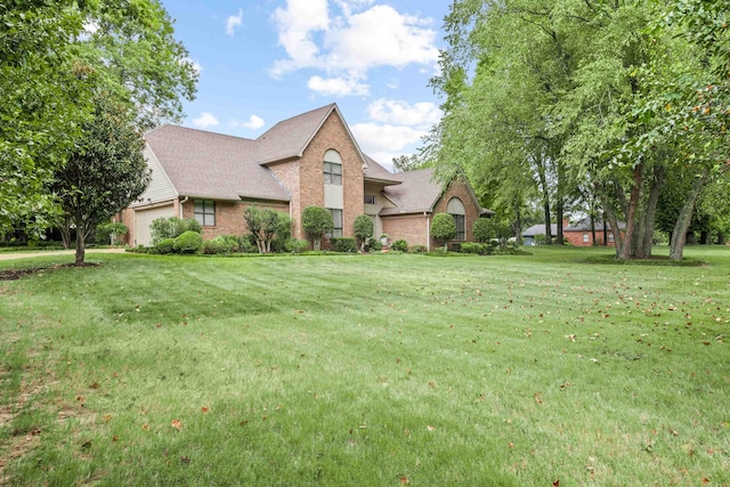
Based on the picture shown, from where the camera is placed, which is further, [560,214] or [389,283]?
[560,214]

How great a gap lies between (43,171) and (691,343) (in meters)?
8.48

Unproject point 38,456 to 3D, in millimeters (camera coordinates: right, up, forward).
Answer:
(-2235, -1459, 2793)

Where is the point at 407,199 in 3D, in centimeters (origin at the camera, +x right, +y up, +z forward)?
(300, 312, 2867)

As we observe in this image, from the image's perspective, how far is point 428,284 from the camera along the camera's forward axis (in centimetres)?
1149

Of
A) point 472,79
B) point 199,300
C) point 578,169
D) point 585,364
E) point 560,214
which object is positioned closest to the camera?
point 585,364

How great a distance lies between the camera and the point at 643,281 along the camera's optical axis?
12.2 meters

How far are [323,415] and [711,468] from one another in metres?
2.79

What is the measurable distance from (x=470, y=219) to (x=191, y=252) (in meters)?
19.5

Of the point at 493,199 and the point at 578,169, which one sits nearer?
the point at 578,169

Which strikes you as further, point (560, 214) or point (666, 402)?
point (560, 214)

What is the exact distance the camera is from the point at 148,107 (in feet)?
91.8

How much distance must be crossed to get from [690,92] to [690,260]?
17446 millimetres

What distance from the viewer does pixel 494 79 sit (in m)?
18.5

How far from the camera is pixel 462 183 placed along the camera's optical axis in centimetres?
2925

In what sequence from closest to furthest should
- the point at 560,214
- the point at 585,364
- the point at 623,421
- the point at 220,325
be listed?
the point at 623,421 → the point at 585,364 → the point at 220,325 → the point at 560,214

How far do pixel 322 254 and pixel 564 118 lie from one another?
12.7 m

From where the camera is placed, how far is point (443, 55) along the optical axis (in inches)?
1102

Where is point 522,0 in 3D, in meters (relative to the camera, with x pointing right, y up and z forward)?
(6.52, 10.02, 16.84)

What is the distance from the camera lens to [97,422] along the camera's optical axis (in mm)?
3320

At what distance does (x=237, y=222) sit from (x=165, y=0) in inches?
398

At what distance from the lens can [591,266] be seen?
16656 millimetres

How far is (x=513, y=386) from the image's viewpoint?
4.18 m
